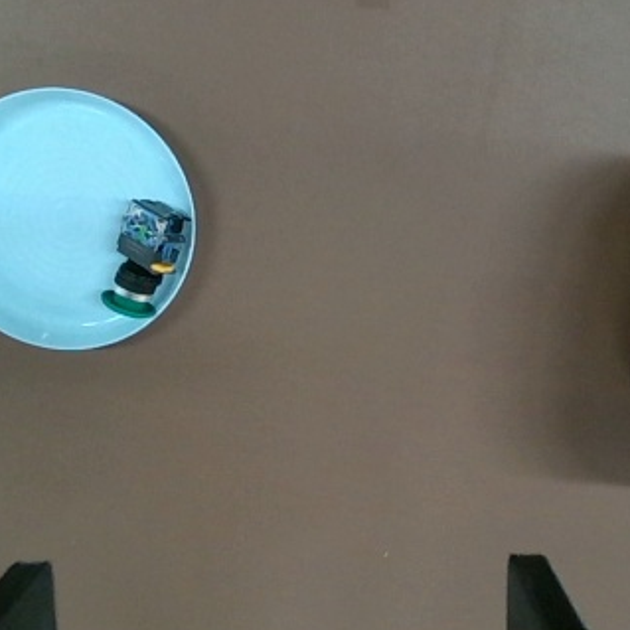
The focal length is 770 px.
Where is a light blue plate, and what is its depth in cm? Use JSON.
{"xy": [36, 178], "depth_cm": 54.2}
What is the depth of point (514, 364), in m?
0.584
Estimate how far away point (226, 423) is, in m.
0.588
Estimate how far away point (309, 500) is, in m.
0.604
